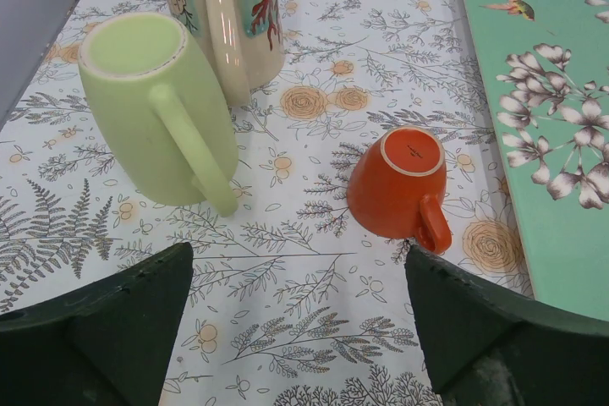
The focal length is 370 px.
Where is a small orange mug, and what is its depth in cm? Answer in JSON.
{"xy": [397, 181], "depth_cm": 21.0}
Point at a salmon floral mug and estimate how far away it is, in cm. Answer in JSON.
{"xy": [233, 25], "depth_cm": 23.9}
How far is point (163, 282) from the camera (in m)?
0.119
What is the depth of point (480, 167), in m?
0.274
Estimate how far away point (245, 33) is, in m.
0.269
